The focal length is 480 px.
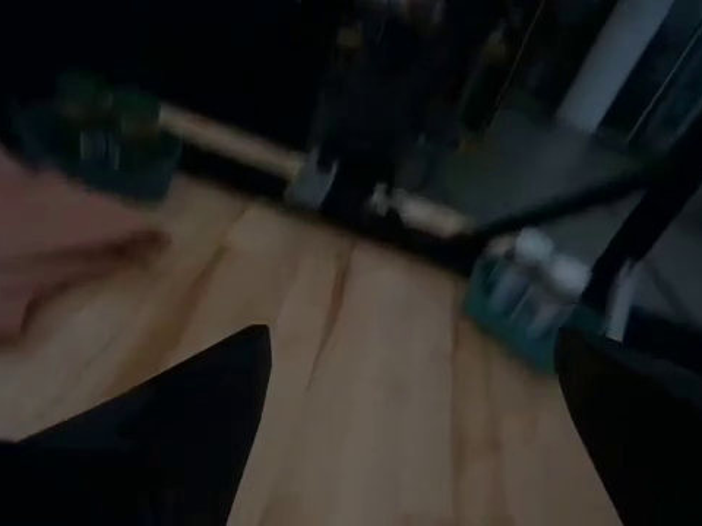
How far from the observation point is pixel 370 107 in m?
0.566

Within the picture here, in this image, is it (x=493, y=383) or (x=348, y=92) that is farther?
(x=348, y=92)

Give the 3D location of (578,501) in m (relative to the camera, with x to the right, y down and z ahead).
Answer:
(0.196, 0.206, 0.393)

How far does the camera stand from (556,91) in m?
4.003

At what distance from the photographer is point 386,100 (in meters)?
0.564

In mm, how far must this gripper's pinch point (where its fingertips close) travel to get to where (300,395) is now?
310

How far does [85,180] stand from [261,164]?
25.8cm

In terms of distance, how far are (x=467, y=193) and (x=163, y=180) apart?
251.7 centimetres

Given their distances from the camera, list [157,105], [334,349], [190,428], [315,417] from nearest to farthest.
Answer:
[190,428] → [315,417] → [334,349] → [157,105]

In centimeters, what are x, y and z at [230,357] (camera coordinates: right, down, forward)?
(-2.2, 1.7, 8.7)

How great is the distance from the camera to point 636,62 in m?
3.677

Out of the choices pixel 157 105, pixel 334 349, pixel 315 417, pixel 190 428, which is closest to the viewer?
pixel 190 428

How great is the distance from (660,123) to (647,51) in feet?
1.897

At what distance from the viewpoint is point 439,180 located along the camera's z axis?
2.933m

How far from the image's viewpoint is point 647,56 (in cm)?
363.6

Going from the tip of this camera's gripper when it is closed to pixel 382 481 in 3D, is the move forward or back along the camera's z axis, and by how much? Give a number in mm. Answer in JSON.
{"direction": "forward", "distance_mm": 247}

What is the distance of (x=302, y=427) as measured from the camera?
1.229ft

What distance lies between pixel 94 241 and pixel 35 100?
0.220 m

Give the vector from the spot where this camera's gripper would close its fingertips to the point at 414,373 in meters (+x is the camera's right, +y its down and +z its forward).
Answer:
(0.047, 0.088, 0.354)

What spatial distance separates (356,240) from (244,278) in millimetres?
188

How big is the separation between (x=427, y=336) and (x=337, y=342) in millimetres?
111

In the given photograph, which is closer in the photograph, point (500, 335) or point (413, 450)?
point (413, 450)

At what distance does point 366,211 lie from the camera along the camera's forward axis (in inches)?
26.20

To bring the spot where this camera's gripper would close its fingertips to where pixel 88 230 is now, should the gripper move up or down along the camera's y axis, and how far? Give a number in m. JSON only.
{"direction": "up", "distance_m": 0.050}

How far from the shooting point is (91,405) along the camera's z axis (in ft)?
1.110

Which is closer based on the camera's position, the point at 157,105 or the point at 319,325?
the point at 319,325

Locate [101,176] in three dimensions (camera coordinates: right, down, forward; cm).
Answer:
(-26.7, -9.4, 52.1)
